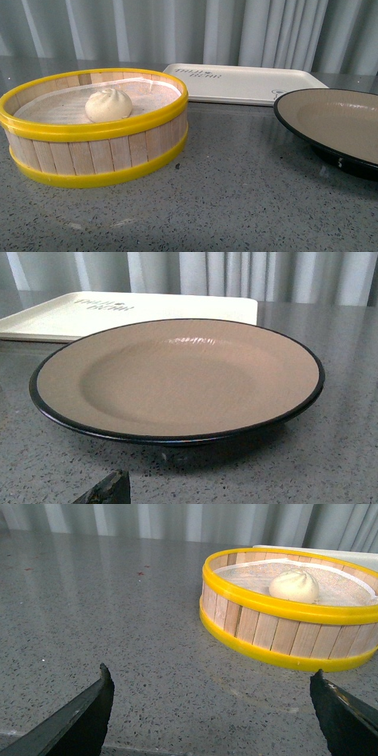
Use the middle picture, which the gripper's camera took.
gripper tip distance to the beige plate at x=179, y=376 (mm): 216
